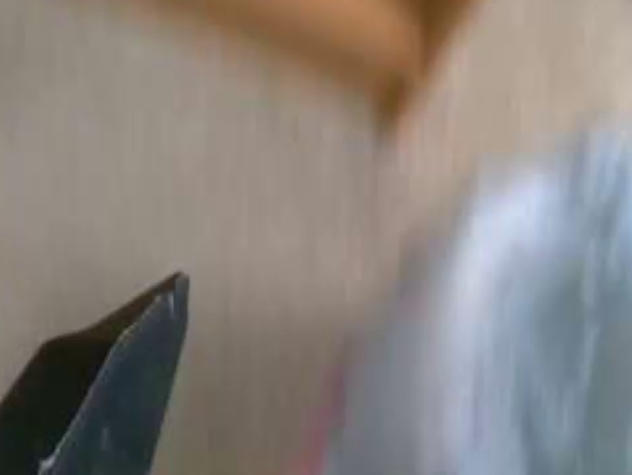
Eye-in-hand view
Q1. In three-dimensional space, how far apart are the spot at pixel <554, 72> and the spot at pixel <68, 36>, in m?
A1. The distance is about 0.449 m.

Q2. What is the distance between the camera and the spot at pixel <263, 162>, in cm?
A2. Close to 47.5 cm.

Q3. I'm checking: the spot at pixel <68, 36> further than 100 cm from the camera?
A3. No

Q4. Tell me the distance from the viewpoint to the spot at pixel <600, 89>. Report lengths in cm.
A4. I'd say 66.6 cm.

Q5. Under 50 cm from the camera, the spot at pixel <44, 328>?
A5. Yes

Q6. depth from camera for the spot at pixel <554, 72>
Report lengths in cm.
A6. Looks like 64.4 cm.

